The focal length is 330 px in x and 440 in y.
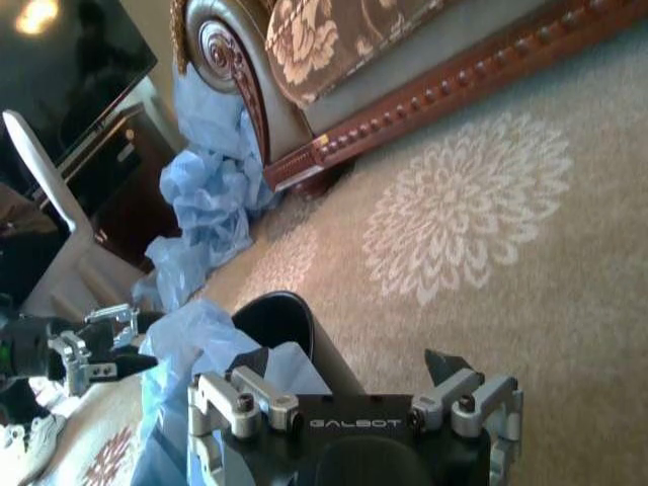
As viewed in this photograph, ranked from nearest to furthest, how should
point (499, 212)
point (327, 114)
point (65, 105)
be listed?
1. point (499, 212)
2. point (327, 114)
3. point (65, 105)

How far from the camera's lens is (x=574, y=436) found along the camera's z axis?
35.8 centimetres

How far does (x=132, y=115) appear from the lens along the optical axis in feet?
6.75

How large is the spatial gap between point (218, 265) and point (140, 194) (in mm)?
1064

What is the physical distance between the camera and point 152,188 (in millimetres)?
2098

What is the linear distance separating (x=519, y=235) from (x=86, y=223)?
185.2cm

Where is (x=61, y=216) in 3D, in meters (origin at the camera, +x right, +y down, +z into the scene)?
(-1.327, -0.121, 1.622)

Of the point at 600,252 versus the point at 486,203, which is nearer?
the point at 600,252

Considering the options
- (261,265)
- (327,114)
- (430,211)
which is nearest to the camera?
(430,211)

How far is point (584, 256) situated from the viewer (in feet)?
1.53

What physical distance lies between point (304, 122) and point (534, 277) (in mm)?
709

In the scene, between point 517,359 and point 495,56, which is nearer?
point 517,359

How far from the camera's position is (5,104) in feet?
5.85

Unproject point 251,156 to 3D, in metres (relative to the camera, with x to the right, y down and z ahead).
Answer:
(-0.316, -0.288, 1.368)

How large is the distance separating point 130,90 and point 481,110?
2118mm

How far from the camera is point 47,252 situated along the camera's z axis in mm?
1450

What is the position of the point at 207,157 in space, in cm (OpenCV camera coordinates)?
(-48.1, -27.3, 131.0)

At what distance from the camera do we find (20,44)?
1.81m

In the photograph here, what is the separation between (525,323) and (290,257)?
2.286 ft

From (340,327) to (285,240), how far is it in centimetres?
49.3

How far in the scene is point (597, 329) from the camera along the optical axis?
40.3 cm

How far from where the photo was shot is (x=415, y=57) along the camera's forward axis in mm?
752

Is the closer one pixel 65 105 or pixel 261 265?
pixel 261 265
